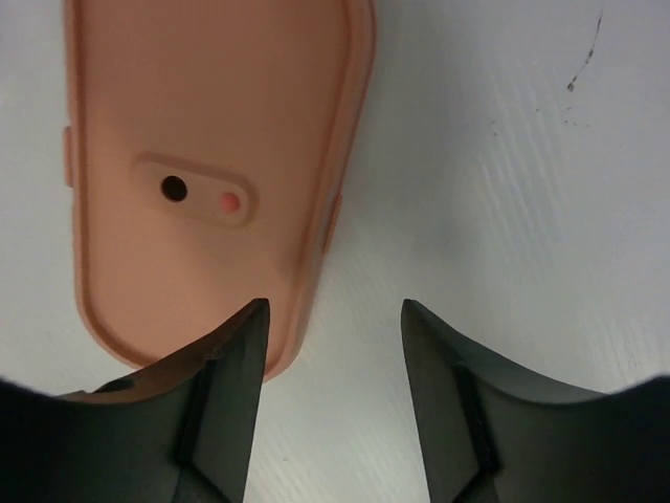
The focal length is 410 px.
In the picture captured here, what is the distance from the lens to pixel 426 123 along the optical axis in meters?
0.147

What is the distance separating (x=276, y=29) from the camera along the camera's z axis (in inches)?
5.07

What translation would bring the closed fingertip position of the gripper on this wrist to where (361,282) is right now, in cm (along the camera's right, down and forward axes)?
(1.1, -0.8, 2.4)

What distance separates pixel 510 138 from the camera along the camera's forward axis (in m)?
0.147

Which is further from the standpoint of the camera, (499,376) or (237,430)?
(237,430)

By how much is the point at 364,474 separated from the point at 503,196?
0.160 meters

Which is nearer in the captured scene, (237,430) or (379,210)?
(237,430)

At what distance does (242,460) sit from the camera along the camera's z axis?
0.111m

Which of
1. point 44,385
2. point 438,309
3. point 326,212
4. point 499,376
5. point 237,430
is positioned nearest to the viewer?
point 499,376

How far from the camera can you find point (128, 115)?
5.66 inches

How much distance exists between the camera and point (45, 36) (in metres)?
0.144

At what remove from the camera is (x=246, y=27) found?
0.130 m

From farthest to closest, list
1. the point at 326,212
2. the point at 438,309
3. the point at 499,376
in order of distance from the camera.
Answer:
the point at 438,309 > the point at 326,212 > the point at 499,376

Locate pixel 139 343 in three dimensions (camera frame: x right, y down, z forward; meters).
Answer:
(-0.091, 0.040, 0.186)

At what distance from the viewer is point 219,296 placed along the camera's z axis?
0.171m

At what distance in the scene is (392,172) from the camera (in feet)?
0.506

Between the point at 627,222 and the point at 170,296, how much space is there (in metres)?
0.186

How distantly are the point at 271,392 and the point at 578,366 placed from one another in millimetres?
143

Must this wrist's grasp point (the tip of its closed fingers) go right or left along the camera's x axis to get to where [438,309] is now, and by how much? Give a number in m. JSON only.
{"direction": "right", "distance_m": 0.044}

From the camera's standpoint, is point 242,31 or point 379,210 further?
point 379,210

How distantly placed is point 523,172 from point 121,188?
0.152m

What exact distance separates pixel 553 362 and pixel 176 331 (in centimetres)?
16.9

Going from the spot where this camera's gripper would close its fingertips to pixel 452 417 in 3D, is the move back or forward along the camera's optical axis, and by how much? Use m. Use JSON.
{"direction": "back", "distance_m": 0.063}

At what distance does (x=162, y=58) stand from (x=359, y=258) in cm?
10.0

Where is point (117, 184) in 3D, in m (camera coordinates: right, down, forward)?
(-0.085, -0.027, 0.155)

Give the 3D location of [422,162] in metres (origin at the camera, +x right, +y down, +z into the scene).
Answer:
(0.031, -0.035, 0.152)

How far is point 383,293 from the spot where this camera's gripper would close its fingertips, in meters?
0.033
